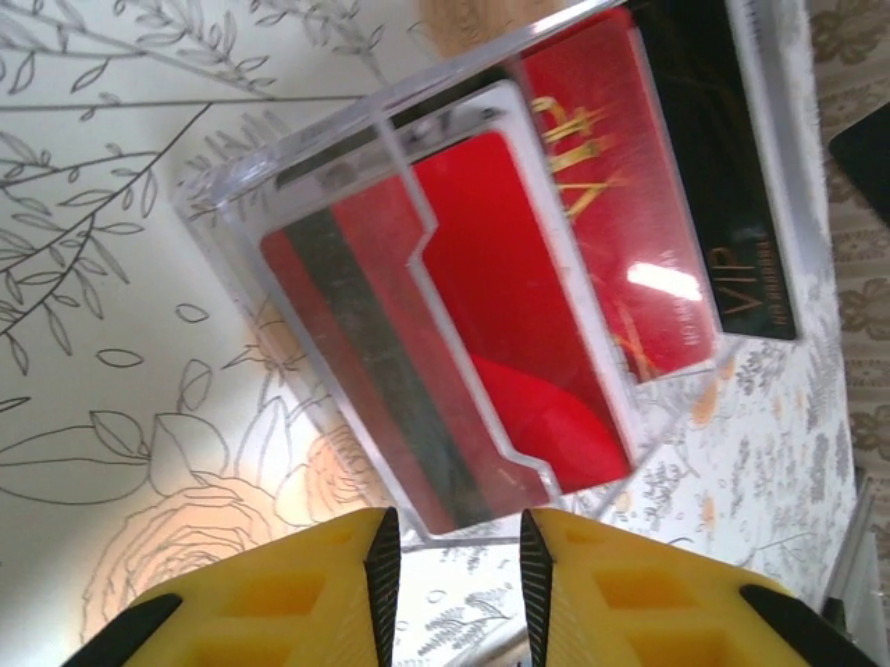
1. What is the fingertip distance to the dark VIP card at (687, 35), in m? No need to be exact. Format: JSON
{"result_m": 0.11}
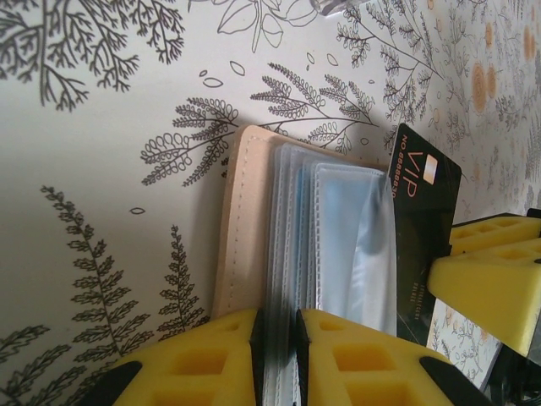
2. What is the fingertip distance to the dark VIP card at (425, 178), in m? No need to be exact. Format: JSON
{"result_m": 0.09}
